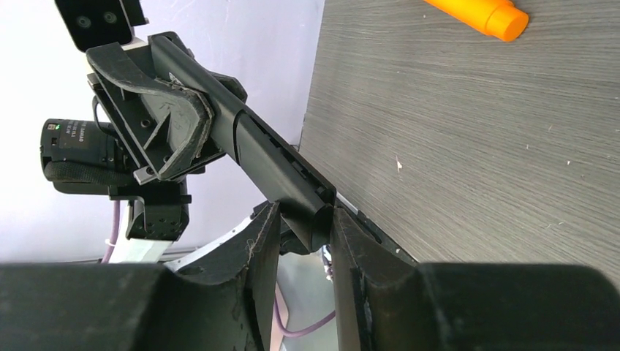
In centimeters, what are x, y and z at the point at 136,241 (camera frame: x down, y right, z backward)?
(7.3, -19.7, -35.3)

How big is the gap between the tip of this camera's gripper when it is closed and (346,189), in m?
0.40

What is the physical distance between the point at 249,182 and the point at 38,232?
43.7cm

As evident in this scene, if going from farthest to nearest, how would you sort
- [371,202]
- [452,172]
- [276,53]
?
[276,53]
[371,202]
[452,172]

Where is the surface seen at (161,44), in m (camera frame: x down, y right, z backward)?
(-0.078, -0.089, -0.185)

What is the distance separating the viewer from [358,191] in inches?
20.25

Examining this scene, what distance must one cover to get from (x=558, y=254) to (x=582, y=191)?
55 mm

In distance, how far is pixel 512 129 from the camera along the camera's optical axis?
291 millimetres

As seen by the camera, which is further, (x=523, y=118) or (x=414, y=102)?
(x=414, y=102)

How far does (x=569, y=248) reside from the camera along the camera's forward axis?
0.25 meters

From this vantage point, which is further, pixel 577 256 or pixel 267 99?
pixel 267 99

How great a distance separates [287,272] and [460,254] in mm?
512

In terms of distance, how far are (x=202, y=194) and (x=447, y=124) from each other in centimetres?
57.3

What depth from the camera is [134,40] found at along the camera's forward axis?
0.26 metres

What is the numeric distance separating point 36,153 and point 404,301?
2.442 ft

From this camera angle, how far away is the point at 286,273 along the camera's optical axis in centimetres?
78.5

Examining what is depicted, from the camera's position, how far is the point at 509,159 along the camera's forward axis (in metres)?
0.29

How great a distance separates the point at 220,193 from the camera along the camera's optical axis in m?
0.76

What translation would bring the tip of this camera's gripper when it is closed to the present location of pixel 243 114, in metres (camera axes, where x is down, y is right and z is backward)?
(-0.047, -0.030, -0.004)

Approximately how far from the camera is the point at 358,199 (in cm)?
51.4

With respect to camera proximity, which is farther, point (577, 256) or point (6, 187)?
point (6, 187)

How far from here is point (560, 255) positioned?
257mm

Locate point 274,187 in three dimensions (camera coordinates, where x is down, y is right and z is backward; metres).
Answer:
(0.005, -0.018, -0.150)

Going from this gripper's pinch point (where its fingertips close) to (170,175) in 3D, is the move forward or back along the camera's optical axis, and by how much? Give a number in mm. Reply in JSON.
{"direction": "forward", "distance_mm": 66}

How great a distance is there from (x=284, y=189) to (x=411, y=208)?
0.985ft

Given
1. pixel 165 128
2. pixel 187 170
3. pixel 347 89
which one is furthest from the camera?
pixel 347 89

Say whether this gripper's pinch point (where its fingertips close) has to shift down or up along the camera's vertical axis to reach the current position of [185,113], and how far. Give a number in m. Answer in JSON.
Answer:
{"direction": "up", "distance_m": 0.051}
